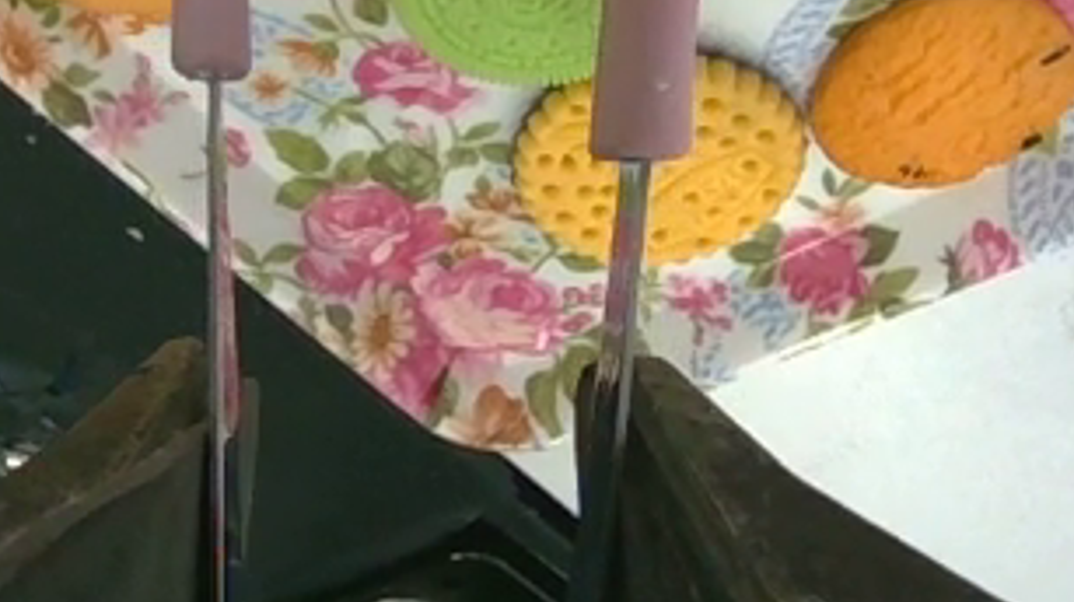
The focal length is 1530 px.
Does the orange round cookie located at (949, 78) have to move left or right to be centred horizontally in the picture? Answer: left
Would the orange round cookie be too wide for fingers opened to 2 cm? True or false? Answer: True
